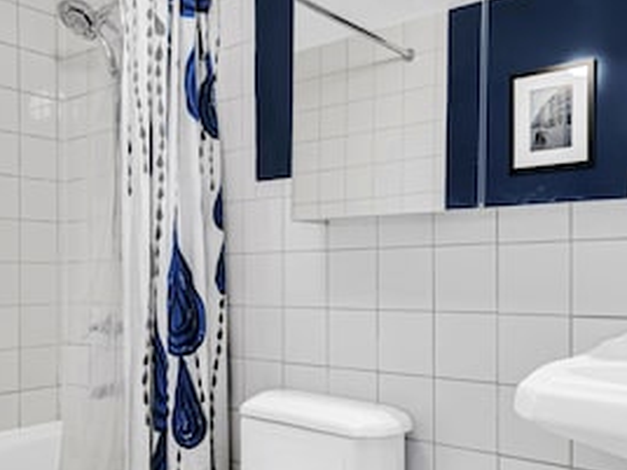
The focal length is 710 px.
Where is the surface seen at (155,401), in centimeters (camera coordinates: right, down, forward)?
(-42, 44, 184)

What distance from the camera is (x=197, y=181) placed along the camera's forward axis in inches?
78.8

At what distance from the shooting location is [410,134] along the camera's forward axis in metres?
1.70

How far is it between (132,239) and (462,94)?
35.1 inches

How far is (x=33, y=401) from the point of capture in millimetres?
2553

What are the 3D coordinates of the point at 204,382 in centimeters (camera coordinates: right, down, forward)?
(-31, 42, 197)

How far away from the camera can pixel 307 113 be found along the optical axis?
1.88 meters

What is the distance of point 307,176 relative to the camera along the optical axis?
1863 millimetres

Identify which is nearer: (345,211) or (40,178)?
(345,211)

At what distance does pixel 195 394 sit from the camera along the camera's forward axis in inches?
76.3

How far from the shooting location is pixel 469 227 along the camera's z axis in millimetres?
1636

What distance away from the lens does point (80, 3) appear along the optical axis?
2.08 m

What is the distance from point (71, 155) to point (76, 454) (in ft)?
3.83

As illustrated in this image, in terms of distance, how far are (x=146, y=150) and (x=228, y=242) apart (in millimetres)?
388

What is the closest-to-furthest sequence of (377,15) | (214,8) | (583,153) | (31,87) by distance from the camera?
(583,153) → (377,15) → (214,8) → (31,87)

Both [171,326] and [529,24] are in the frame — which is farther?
[171,326]

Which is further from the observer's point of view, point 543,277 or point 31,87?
point 31,87

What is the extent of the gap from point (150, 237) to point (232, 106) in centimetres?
50

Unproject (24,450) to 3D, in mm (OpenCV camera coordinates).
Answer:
(-998, 742, 2373)

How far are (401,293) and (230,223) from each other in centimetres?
62

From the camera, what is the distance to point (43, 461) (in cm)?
242

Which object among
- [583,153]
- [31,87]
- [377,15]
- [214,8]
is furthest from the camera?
[31,87]

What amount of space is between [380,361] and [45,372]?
1450 mm
